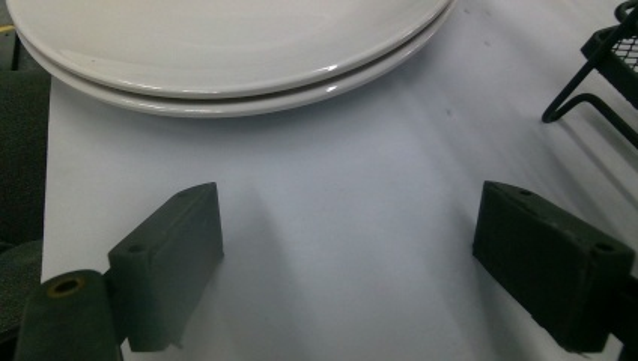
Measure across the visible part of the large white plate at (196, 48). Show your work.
Physical size ≈ 12.5 cm
Edge pixels: (36, 49), (391, 49)
Size in pixels = 391 − 36 = 355 px
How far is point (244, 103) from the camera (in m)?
0.105
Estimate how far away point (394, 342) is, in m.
0.090
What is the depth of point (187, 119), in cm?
13.0
